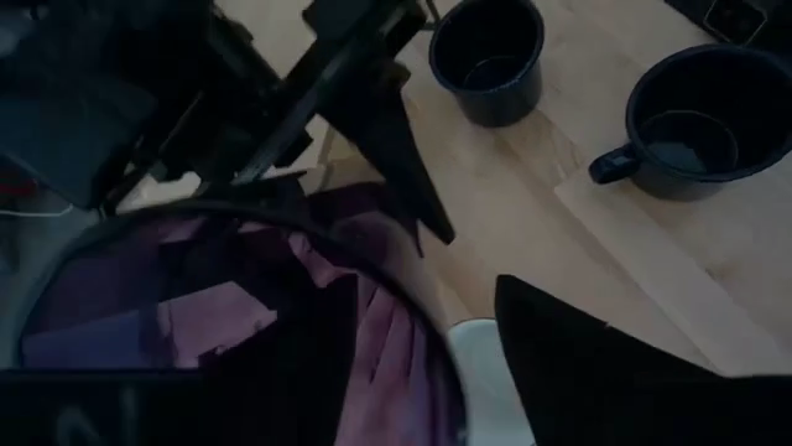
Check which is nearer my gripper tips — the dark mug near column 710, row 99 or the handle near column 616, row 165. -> the handle
